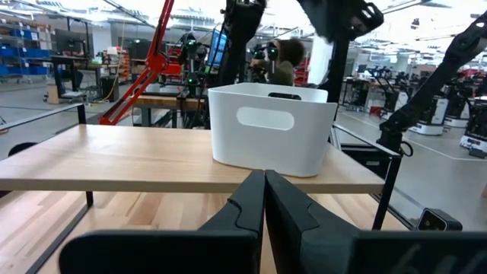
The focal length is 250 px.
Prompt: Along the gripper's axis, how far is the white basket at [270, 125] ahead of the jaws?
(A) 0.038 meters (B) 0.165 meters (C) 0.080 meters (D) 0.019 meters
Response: B

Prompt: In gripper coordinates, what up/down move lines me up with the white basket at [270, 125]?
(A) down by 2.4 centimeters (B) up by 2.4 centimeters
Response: A

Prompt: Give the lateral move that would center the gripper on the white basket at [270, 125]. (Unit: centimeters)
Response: Right by 1.7 centimeters

